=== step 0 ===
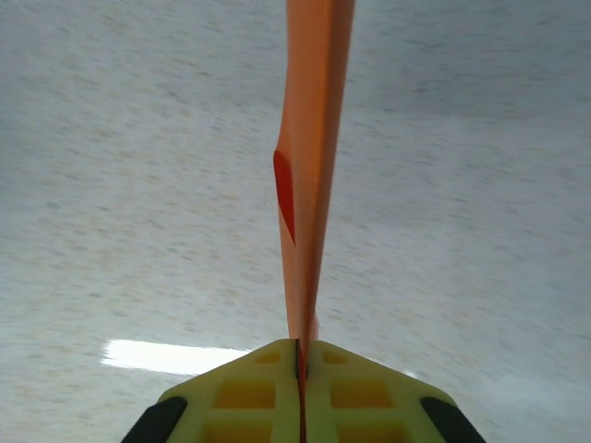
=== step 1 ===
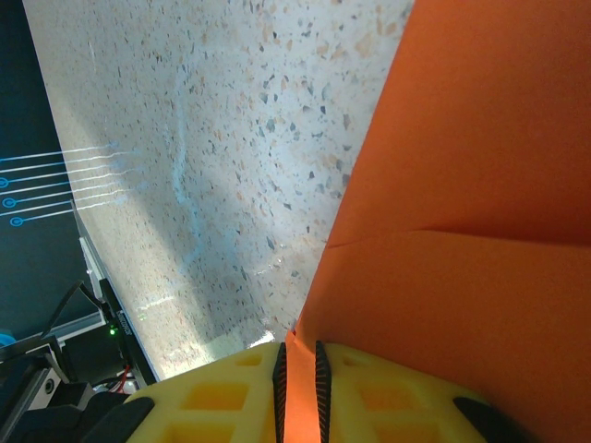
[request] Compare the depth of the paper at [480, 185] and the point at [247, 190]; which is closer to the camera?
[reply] The paper at [480, 185]
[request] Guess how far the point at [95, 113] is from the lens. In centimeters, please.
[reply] 26.8cm
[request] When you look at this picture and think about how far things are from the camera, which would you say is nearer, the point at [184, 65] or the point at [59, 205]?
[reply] The point at [184, 65]
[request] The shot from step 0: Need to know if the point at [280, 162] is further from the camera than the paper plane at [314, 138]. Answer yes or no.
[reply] Yes
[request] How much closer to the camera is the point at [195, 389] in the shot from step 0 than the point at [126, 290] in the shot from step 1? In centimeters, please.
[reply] 31.8cm
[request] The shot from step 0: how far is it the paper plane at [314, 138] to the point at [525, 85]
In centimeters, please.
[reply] 24.9cm
